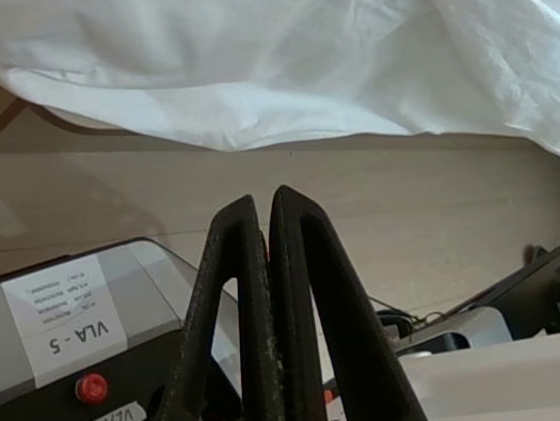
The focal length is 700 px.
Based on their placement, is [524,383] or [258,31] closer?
[524,383]

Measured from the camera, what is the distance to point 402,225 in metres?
1.458

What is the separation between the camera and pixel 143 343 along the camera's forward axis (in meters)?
0.654

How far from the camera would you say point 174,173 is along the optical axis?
108.3 centimetres

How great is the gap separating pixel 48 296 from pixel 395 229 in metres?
0.938

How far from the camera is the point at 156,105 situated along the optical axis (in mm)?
658

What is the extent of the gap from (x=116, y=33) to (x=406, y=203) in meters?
1.020

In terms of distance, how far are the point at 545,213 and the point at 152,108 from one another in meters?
1.483

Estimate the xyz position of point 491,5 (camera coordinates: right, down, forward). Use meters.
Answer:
(0.181, -0.177, 0.639)

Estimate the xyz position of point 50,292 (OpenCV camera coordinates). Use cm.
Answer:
(-20.9, 7.4, 61.2)

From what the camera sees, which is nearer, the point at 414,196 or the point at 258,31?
the point at 258,31

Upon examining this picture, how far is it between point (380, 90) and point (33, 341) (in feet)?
1.562

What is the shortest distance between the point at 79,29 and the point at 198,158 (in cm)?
59.4

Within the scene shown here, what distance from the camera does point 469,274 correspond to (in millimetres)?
1586

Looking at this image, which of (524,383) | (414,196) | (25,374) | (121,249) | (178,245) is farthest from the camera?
(414,196)

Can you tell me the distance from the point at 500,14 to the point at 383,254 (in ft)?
2.580

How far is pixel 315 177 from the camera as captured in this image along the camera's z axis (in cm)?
130.5

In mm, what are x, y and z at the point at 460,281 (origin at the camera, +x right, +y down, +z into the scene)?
(385, 156, 1552)

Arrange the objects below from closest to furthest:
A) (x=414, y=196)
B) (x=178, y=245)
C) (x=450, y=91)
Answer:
(x=450, y=91), (x=178, y=245), (x=414, y=196)

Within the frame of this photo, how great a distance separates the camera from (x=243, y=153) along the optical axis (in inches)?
47.03

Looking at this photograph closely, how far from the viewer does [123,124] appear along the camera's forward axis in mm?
641

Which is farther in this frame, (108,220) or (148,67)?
(108,220)

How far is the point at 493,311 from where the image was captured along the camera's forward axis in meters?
0.525
